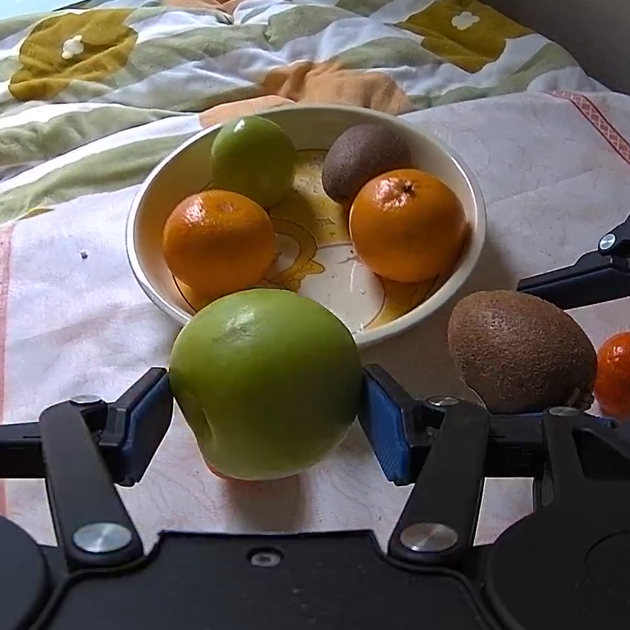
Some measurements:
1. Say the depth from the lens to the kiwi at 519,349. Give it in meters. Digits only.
0.170
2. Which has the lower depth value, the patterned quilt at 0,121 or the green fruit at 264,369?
green fruit
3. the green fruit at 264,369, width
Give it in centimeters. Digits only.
4.9
